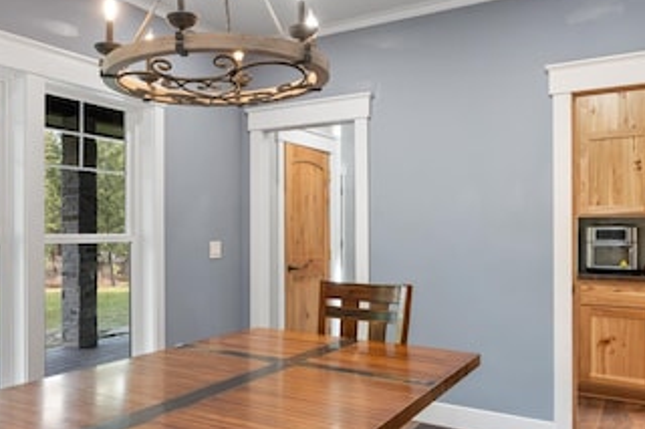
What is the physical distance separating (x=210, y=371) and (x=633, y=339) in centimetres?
383

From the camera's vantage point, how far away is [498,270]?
13.0ft

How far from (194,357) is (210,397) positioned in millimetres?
554

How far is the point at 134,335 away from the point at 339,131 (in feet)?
10.7

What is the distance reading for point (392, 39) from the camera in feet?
14.0

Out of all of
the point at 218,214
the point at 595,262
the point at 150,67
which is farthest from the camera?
the point at 595,262

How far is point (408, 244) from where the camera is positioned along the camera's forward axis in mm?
4205

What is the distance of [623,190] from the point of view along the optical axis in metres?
5.09

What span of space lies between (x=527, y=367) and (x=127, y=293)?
245cm

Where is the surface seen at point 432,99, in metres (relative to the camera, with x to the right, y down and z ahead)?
(0.66, -0.73, 4.16)

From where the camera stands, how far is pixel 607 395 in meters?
5.09

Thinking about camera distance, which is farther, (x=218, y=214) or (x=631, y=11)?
(x=218, y=214)

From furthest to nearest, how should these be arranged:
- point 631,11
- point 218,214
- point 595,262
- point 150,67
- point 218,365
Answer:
point 595,262 > point 218,214 > point 631,11 > point 218,365 > point 150,67

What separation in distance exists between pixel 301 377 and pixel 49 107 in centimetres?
216

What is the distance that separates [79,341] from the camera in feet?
11.3

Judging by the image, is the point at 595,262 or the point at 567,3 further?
the point at 595,262

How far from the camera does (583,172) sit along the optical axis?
17.2ft

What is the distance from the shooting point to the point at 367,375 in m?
2.17

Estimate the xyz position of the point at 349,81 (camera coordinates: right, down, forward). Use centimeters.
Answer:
(15, -91, 439)

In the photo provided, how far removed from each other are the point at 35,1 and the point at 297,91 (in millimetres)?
1848

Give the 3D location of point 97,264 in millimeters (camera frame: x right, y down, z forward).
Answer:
(-1360, 304, 3536)

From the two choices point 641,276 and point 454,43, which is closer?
point 454,43

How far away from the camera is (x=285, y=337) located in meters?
2.82
